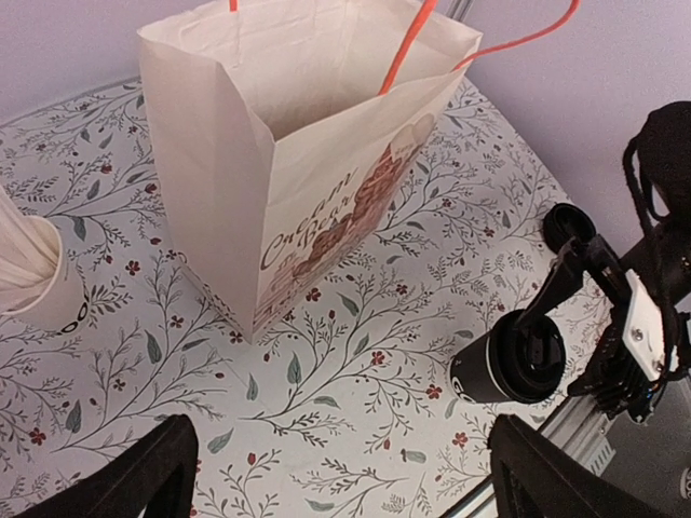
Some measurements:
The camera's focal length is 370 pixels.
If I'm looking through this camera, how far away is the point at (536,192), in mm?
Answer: 585 millimeters
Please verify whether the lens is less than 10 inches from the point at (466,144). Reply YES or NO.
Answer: NO
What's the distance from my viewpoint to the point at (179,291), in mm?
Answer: 351 millimeters
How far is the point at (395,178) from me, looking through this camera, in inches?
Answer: 12.5 inches
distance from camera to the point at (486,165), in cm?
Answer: 57.6 centimeters
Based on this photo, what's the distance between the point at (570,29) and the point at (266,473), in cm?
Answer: 83.4 centimeters
